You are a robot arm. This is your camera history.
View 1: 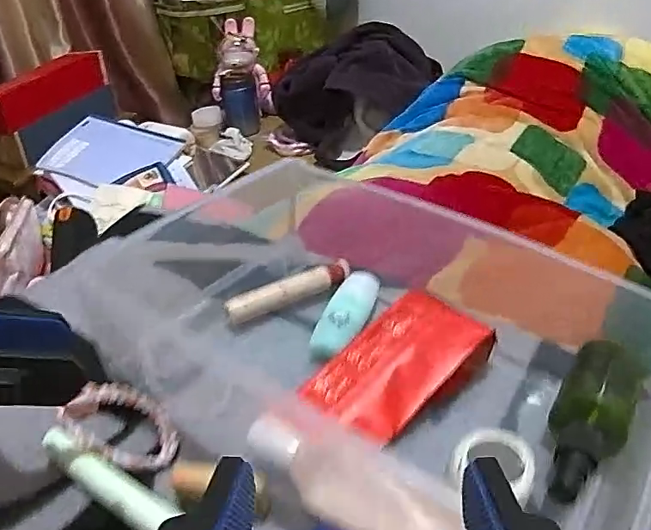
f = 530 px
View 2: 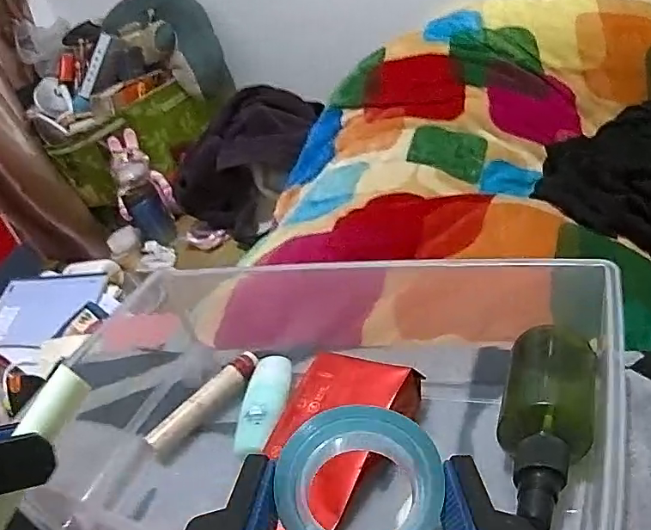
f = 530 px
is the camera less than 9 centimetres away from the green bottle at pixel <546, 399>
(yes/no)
no
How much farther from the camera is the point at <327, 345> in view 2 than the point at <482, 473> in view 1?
19.0 centimetres
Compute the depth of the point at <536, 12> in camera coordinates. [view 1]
146.6 centimetres
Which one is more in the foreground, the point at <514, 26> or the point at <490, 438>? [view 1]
the point at <490, 438>
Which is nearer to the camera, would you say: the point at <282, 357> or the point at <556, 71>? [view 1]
the point at <282, 357>
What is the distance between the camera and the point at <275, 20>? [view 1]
164.0 centimetres
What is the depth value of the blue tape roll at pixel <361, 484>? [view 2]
22.4 centimetres
